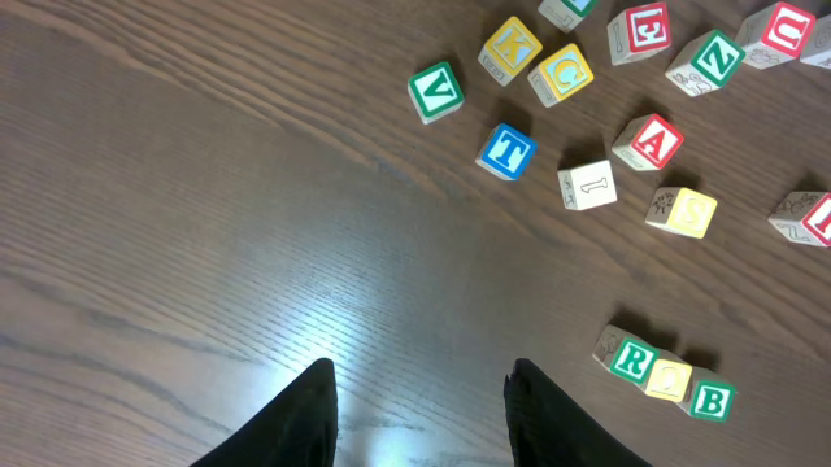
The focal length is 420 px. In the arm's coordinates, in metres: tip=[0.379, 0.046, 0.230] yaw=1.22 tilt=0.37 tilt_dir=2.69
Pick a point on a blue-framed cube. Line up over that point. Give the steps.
Blue-framed cube: pixel (509, 149)
Going straight down, the gripper lands at: (405, 250)
Offset right in the image: about 0.072 m
Offset up in the image: about 0.075 m
Image right, in the arm's axes = (cos(yaw), sin(yaw)) = (cos(1.22), sin(1.22)) = (0.344, 0.939)
Image up, in the arm's axes = (-sin(yaw), cos(yaw)) = (-0.939, 0.344)
Move = offset right * image right + offset up * image up = 0.072 * (0.344, 0.939) + 0.075 * (-0.939, 0.344) = (-0.046, 0.093) m
New position = tip + move = (0.379, 0.046) + (-0.046, 0.093) = (0.333, 0.139) m
Distance to move = sqrt((-0.046)^2 + 0.093^2) = 0.104 m
Lined up to begin with (within 0.02 m)? 0.104 >= 0.02, so no
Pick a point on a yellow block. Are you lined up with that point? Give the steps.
Yellow block: pixel (512, 44)
Going straight down, the gripper lands at: (405, 250)
Offset right in the image: about 0.071 m
Offset up in the image: about 0.145 m
Image right, in the arm's axes = (cos(yaw), sin(yaw)) = (cos(1.22), sin(1.22)) = (0.344, 0.939)
Image up, in the arm's axes = (-sin(yaw), cos(yaw)) = (-0.939, 0.344)
Move = offset right * image right + offset up * image up = 0.071 * (0.344, 0.939) + 0.145 * (-0.939, 0.344) = (-0.112, 0.117) m
New position = tip + move = (0.379, 0.046) + (-0.112, 0.117) = (0.267, 0.163) m
Distance to move = sqrt((-0.112)^2 + 0.117^2) = 0.162 m
Lined up (within 0.02 m)? 0.162 >= 0.02, so no
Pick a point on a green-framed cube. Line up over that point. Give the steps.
Green-framed cube: pixel (434, 90)
Going straight down, the gripper lands at: (405, 250)
Offset right in the image: about 0.019 m
Offset up in the image: about 0.114 m
Image right, in the arm's axes = (cos(yaw), sin(yaw)) = (cos(1.22), sin(1.22)) = (0.344, 0.939)
Image up, in the arm's axes = (-sin(yaw), cos(yaw)) = (-0.939, 0.344)
Move = offset right * image right + offset up * image up = 0.019 * (0.344, 0.939) + 0.114 * (-0.939, 0.344) = (-0.101, 0.057) m
New position = tip + move = (0.379, 0.046) + (-0.101, 0.057) = (0.278, 0.103) m
Distance to move = sqrt((-0.101)^2 + 0.057^2) = 0.116 m
Lined up to begin with (within 0.02 m)? 0.116 >= 0.02, so no
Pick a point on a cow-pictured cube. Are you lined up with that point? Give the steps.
Cow-pictured cube: pixel (800, 218)
Going straight down, the gripper lands at: (405, 250)
Offset right in the image: about 0.289 m
Offset up in the image: about 0.029 m
Image right, in the arm's axes = (cos(yaw), sin(yaw)) = (cos(1.22), sin(1.22)) = (0.344, 0.939)
Image up, in the arm's axes = (-sin(yaw), cos(yaw)) = (-0.939, 0.344)
Move = offset right * image right + offset up * image up = 0.289 * (0.344, 0.939) + 0.029 * (-0.939, 0.344) = (0.072, 0.281) m
New position = tip + move = (0.379, 0.046) + (0.072, 0.281) = (0.451, 0.327) m
Distance to move = sqrt(0.072^2 + 0.281^2) = 0.290 m
Lined up (within 0.02 m)? 0.290 >= 0.02, so no
